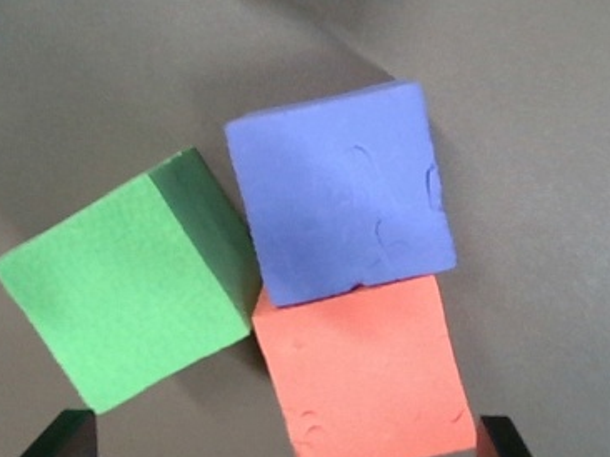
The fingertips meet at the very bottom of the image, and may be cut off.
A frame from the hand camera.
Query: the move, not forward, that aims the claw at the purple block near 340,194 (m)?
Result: 0.014 meters to the right and 0.062 meters up in the tool frame.
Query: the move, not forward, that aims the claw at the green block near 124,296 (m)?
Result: 0.053 meters to the left and 0.031 meters up in the tool frame.
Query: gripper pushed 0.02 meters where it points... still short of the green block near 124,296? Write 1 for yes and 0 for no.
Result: 1
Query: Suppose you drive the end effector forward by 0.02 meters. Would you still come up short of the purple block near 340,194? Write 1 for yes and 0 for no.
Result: 1
